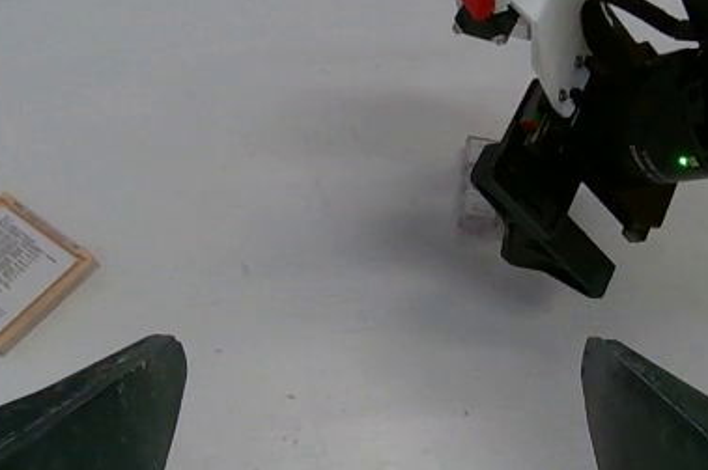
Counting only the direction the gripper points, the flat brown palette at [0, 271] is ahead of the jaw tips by 16.4 centimetres.
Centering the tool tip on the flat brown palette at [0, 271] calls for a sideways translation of 21.3 centimetres to the left.
